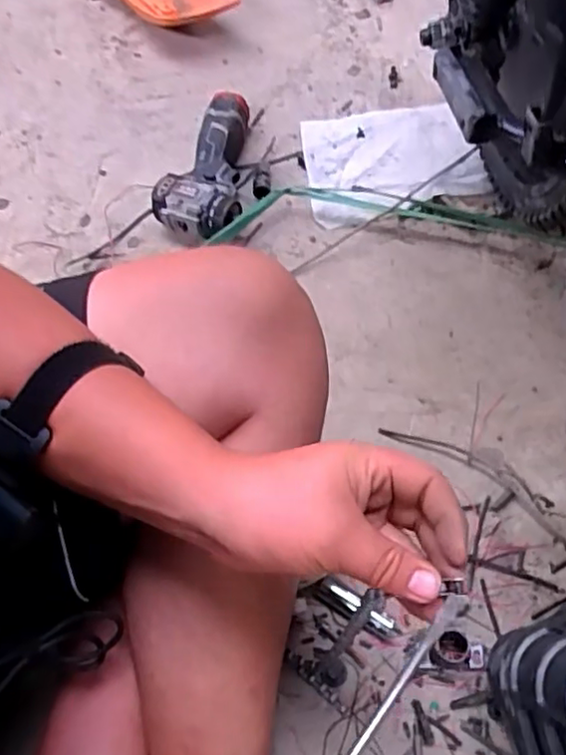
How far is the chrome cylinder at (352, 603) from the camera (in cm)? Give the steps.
Opposite edges: (316, 582), (397, 636)
True size ~ 9.2 cm
Size in the image = sqrt((397 - 316)**2 + (636 - 582)**2) = 97 px
Focal length ~ 630 px
Distance = focal length * true size / size in the image = 630 * 9.2 / 97 = 59.8 cm
